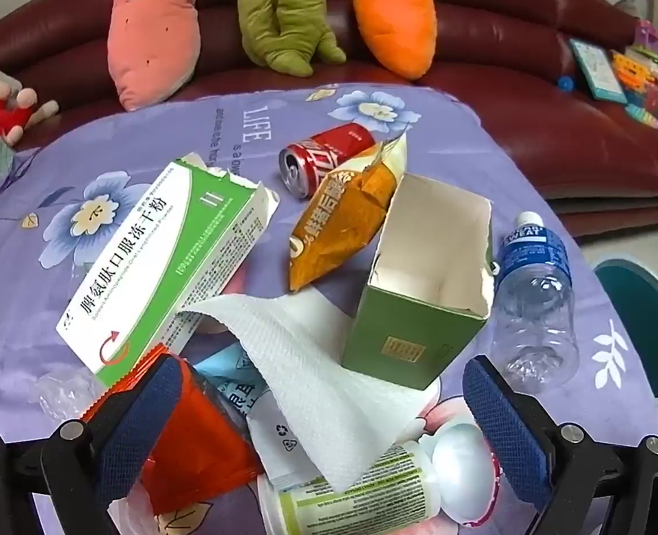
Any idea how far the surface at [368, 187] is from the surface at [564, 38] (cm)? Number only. 146.8
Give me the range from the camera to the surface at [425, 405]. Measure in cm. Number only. 21.7
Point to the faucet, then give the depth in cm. not visible
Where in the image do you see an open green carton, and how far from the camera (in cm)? [420, 302], 15.9 cm
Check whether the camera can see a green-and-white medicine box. yes
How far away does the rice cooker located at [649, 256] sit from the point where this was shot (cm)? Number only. not found
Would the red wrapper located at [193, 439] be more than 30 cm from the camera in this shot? no
